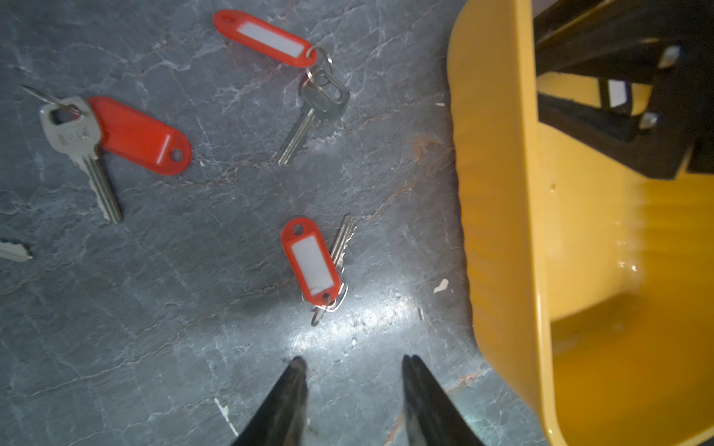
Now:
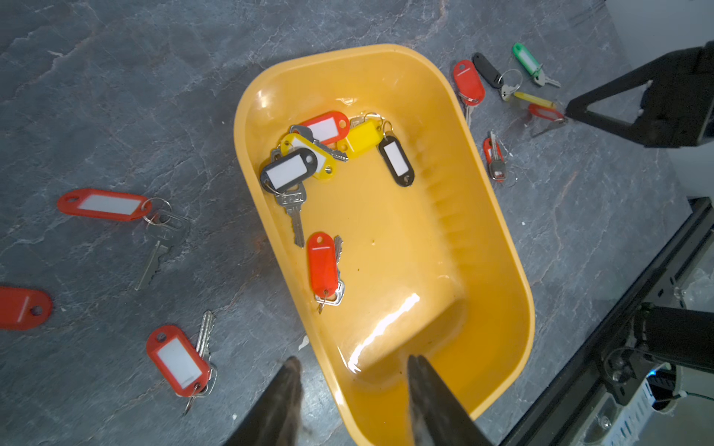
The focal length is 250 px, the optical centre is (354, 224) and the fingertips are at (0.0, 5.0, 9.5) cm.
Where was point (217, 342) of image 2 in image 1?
[352, 255]
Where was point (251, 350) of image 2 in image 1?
[384, 276]
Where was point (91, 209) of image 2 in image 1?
[251, 37]
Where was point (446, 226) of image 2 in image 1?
[647, 196]
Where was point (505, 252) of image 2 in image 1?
out of view
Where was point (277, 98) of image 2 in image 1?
out of view
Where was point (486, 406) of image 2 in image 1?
out of view
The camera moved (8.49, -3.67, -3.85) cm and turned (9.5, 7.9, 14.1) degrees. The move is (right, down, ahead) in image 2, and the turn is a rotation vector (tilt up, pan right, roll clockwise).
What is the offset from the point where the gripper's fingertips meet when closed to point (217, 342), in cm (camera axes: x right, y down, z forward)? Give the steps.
Same point in image 1: (352, 255)
Lens distortion: small
Corrected for the turn = (352, 255) rotated by (-9.5, -7.9, -14.1) degrees = (330, 302)
Shift in x = 330 - 217 = 113 px
Pixels from centre = 330 - 354 = -24 px
Depth = (focal length · move right - pixels from centre · move ahead) / shift = (250 · 8.49 - (-24) · (-3.85)) / 113 = (2122.5 - 92.4) / 113 = 2030.1 / 113 = 18.0 cm
Right of the camera ≈ -9.9 cm
Down from the camera ≈ 8.0 cm
Offset = (right, down, depth) - fingertips = (-9.9, 8.0, 18.0) - (0.0, 5.0, 9.5) = (-9.9, 3.0, 8.5) cm
Between the fingers? no
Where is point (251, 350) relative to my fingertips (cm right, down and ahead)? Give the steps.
Same point in image 1: (384, 276)
Lens distortion: small
Corrected for the turn = (384, 276) rotated by (-9.5, -7.9, -14.1) degrees = (368, 315)
Shift in x = 368 - 251 = 117 px
Pixels from centre = 368 - 354 = 14 px
Depth = (focal length · move right - pixels from centre · move ahead) / shift = (250 · 8.49 - 14 · (-3.85)) / 117 = (2122.5 - (-53.9)) / 117 = 2176.4 / 117 = 18.6 cm
Right of the camera ≈ -7.7 cm
Down from the camera ≈ 8.8 cm
Offset = (right, down, depth) - fingertips = (-7.7, 8.8, 18.6) - (0.0, 5.0, 9.5) = (-7.7, 3.8, 9.1) cm
Between the fingers? no
